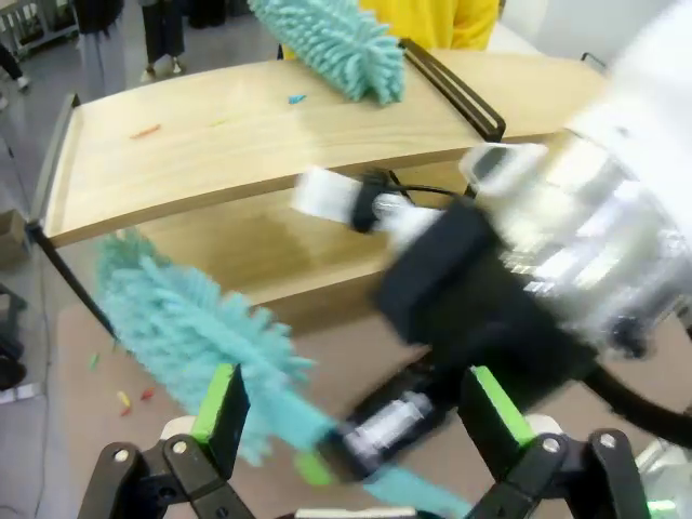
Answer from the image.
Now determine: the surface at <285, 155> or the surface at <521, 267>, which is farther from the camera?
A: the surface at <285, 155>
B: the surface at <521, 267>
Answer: A
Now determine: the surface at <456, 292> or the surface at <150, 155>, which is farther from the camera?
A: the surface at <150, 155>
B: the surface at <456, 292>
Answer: A
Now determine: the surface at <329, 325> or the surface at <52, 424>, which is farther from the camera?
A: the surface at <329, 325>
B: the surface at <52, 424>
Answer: B
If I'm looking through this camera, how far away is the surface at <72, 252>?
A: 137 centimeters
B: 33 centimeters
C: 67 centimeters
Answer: A
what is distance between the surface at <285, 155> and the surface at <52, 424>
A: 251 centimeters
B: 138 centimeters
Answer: B
